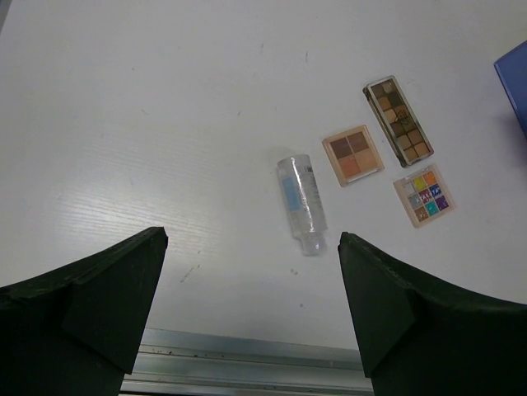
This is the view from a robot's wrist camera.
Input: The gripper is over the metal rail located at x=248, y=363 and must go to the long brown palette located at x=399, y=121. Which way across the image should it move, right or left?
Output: right
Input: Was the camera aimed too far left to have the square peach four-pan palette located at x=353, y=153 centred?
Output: yes
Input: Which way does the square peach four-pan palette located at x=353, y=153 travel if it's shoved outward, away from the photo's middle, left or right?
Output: right
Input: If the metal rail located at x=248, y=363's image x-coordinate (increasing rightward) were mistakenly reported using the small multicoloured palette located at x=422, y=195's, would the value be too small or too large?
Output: too large
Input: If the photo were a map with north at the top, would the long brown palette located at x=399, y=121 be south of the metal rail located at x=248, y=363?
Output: no
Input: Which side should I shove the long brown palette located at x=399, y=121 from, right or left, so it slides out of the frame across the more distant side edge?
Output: right
